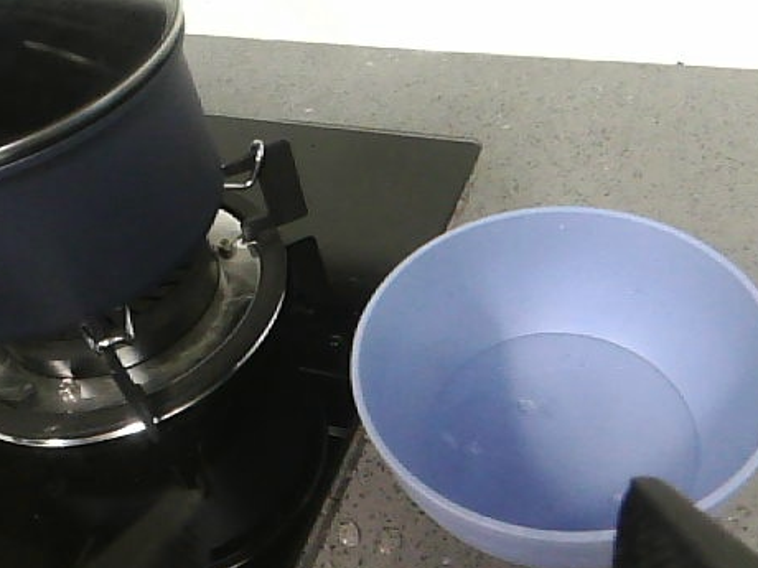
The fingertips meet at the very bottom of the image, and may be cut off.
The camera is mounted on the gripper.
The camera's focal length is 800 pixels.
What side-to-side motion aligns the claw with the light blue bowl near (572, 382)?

6.9 centimetres right

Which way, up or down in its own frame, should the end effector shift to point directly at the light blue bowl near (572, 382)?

down

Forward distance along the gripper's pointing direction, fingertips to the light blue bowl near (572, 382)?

21.6 centimetres

